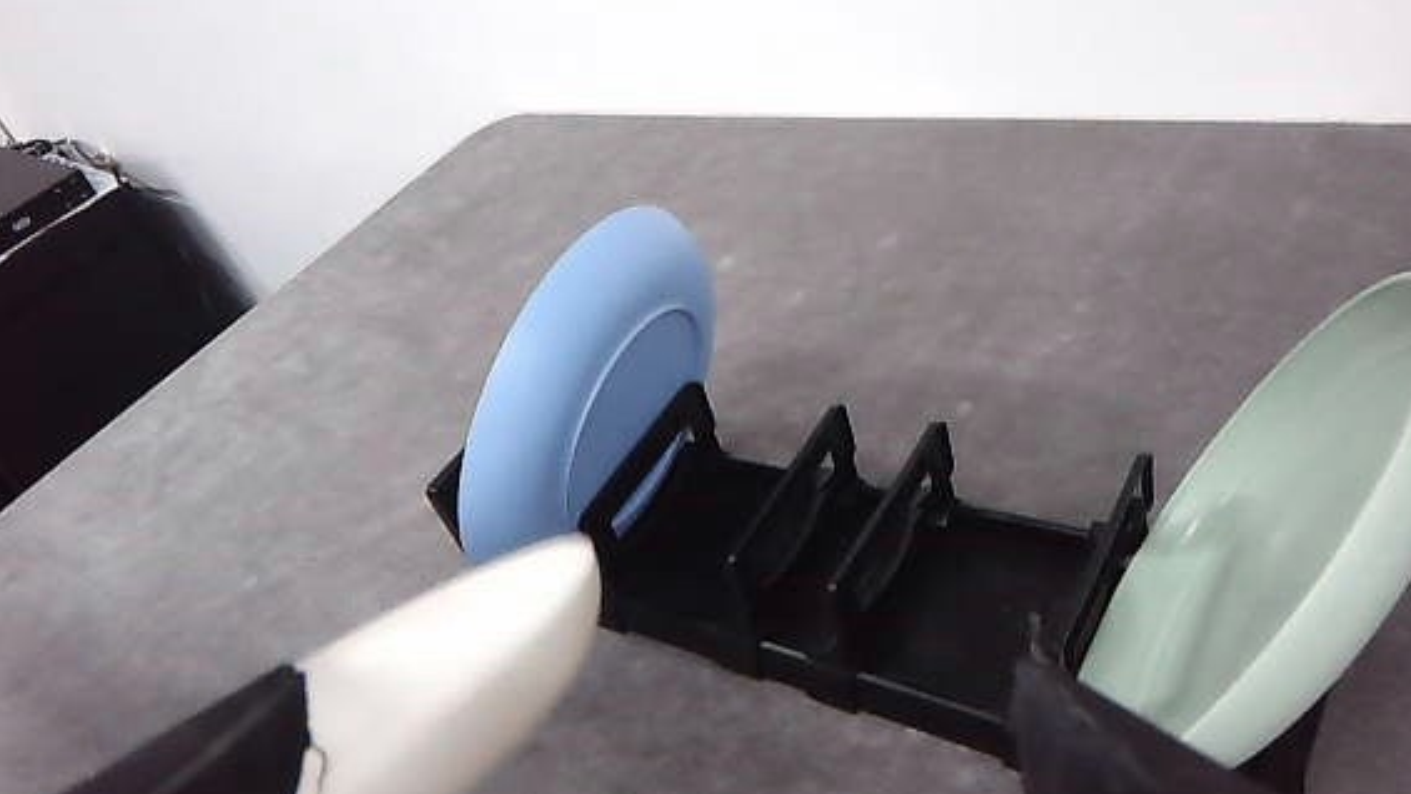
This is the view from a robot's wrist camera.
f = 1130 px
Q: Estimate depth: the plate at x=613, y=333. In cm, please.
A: 48.7 centimeters
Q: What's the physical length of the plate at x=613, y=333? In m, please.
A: 0.170 meters
